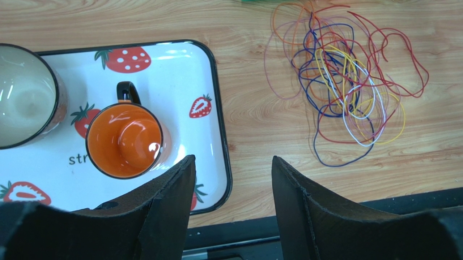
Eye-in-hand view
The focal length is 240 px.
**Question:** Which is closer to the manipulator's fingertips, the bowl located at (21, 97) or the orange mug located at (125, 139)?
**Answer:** closer: the orange mug

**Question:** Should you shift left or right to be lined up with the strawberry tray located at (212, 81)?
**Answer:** For the strawberry tray located at (212, 81), it's left.

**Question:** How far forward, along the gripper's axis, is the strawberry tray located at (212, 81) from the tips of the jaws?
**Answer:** Estimated 22cm.

